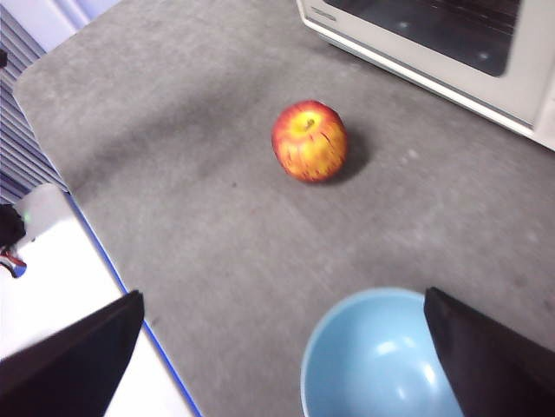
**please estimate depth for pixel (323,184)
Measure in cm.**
Measured from the camera, pixel (323,184) is 40 cm away.

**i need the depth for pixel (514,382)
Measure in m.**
The camera is separated from pixel (514,382) by 0.08 m.

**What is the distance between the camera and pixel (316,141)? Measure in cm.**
The distance from the camera to pixel (316,141) is 36 cm.

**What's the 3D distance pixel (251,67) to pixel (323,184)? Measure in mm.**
Pixel (323,184) lies at a distance from pixel (251,67) of about 219 mm.

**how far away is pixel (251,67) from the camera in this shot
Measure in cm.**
Pixel (251,67) has a depth from the camera of 52 cm.

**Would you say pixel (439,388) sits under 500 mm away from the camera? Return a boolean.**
True

